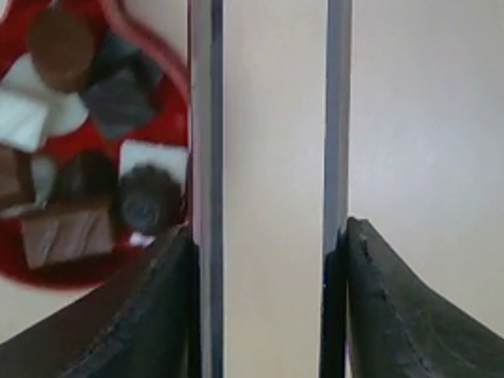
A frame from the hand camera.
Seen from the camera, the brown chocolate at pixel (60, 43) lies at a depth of 27.4cm.
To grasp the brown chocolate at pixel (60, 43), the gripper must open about 2.5cm.
